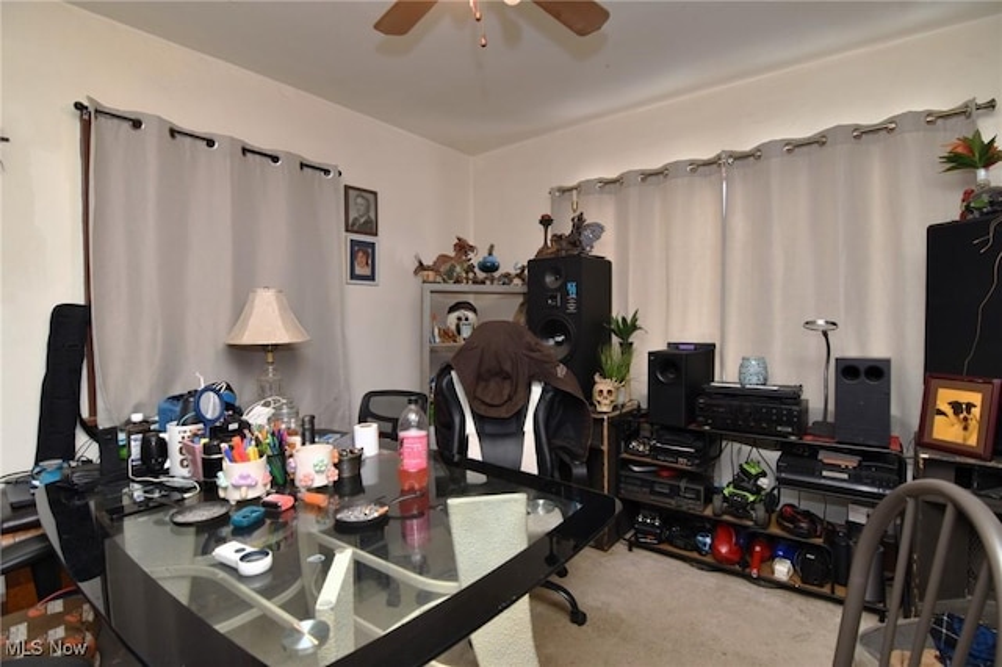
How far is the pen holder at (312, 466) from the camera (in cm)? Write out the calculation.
Edge pixels: (315, 443), (315, 488)
Real span ≈ 13.0 cm
Span in the image = 488 − 443 = 45 px
Focal length ≈ 500 px
Depth = focal length × real span ÷ span in the image = 500 × 13.0 ÷ 45 = 144.4 cm
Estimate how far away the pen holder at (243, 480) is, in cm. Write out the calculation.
Edge pixels: (216, 480), (270, 480)
Real span ≈ 14.7 cm
Span in the image = 270 − 216 = 54 px
Depth = focal length × real span ÷ span in the image = 500 × 14.7 ÷ 54 = 136.1 cm
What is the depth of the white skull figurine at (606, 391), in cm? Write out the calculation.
Edge pixels: (600, 375), (600, 412)
Real span ≈ 20.6 cm
Span in the image = 412 − 375 = 37 px
Depth = focal length × real span ÷ span in the image = 500 × 20.6 ÷ 37 = 278.4 cm
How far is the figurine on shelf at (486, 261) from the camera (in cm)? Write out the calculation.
Edge pixels: (494, 245), (477, 269)
Real span ≈ 19.9 cm
Span in the image = √((494 − 477)² + (269 − 245)²) = 29 px
Depth = focal length × real span ÷ span in the image = 500 × 19.9 ÷ 29 = 343.1 cm
